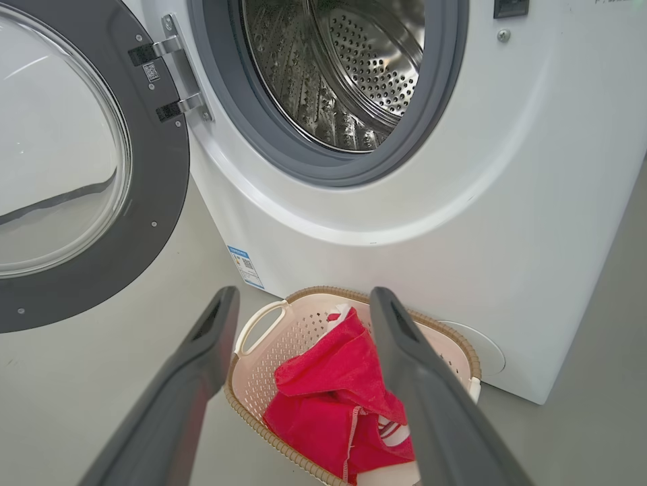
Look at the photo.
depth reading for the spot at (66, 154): 383 mm
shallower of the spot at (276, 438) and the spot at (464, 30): the spot at (464, 30)
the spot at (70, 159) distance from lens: 388 mm
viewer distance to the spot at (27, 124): 350 mm
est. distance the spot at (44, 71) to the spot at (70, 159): 102 mm
